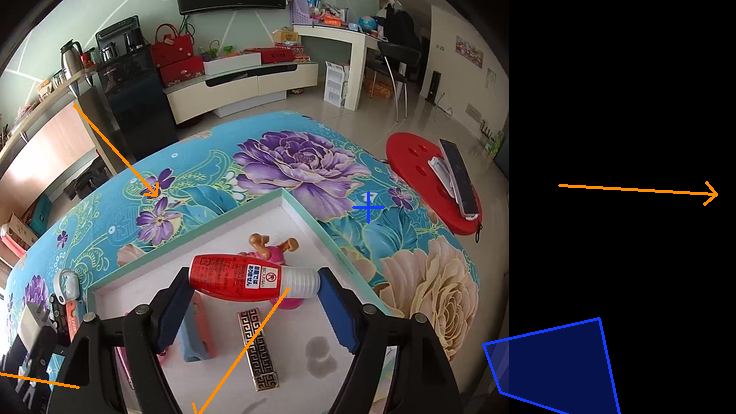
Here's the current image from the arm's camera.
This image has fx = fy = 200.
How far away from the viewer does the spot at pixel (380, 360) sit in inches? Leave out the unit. 1.6
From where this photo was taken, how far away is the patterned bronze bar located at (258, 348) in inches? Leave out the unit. 5.6
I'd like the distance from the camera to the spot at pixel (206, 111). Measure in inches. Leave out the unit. 45.3
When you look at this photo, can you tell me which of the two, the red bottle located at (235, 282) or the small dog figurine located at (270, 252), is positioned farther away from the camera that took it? small dog figurine
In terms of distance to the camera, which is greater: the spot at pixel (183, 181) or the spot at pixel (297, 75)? spot at pixel (297, 75)
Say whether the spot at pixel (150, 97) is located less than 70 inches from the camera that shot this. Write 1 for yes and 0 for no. 1
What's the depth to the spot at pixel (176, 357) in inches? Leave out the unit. 6.0
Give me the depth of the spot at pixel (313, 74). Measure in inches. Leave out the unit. 52.7
